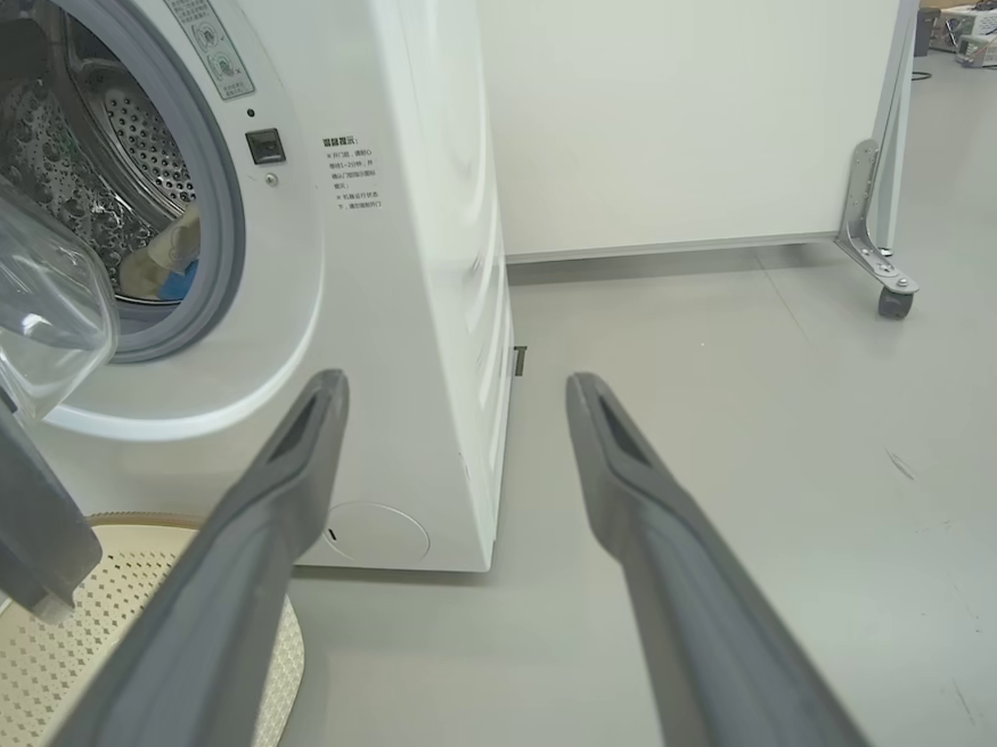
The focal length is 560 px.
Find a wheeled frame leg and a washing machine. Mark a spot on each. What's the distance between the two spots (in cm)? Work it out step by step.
Wheeled frame leg: pixel (852, 238), depth ≈ 93.2 cm
Washing machine: pixel (210, 84), depth ≈ 34.6 cm
Offset across the image ≈ 84.9 cm
Depth offset = 93.2 - 34.6 = 58.6 cm
Distance = √(offset across the image² + depth offset²) = √(84.9² + 58.6²) = 103.2 cm
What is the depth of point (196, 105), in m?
0.355
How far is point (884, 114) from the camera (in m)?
0.818
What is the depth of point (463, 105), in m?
0.540
